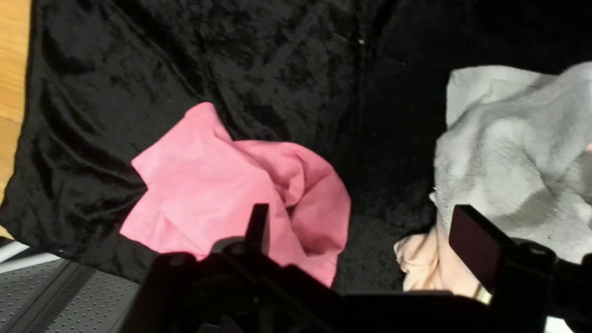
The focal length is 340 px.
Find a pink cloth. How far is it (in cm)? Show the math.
Pixel: (210, 175)
Edge pixels: (135, 168), (349, 210)
Size in pixels = sqrt((349 - 135)^2 + (210 - 168)^2) = 218 px
Physical size: about 23.7 cm
Distance = focal length * physical size / size in pixels = 340 * 23.7 / 218 = 37.0 cm
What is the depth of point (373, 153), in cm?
36.9
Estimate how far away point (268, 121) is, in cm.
36.2
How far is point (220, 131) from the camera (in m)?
0.339
